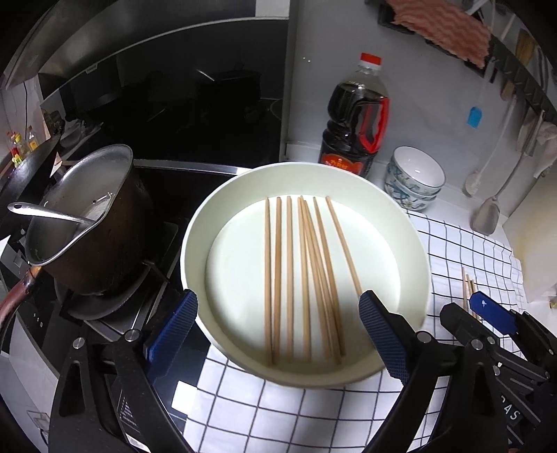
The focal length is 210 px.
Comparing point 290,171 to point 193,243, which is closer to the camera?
point 193,243

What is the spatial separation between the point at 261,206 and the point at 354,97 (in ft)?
0.72

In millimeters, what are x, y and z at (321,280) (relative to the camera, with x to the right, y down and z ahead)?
(53, 58, 257)

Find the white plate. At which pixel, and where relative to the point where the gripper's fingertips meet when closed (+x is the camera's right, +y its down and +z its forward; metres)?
(195, 244), offset (-0.096, -0.022, 0.105)

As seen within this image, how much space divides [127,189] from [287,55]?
28.3cm

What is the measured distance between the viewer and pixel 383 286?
0.843ft

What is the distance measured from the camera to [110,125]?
1.211 feet

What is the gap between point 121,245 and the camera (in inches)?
7.05

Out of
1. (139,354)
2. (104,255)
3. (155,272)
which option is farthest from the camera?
(155,272)

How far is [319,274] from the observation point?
0.26 meters

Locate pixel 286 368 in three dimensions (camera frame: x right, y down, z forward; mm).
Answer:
(8, 141, 192)

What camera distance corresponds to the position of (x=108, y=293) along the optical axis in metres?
0.21

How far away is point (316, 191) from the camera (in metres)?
0.34

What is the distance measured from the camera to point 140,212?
20.9 centimetres

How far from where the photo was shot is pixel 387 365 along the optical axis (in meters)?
0.07

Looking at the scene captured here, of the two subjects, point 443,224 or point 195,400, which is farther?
point 443,224

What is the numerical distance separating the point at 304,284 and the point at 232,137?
0.939ft

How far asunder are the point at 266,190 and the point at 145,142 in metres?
0.34
